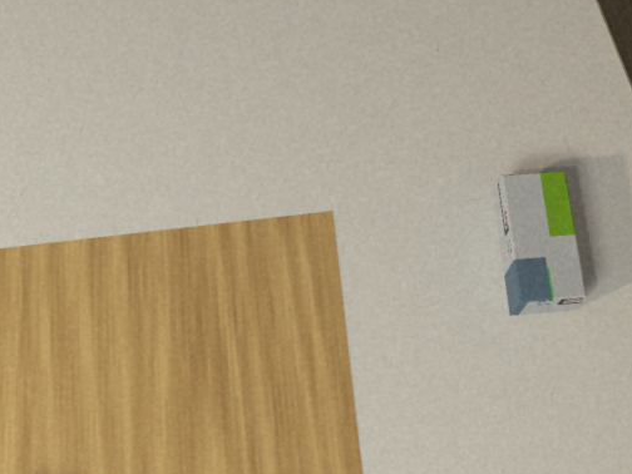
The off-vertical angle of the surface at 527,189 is 90 degrees.
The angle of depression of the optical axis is 69 degrees.
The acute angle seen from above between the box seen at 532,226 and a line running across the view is 87 degrees.
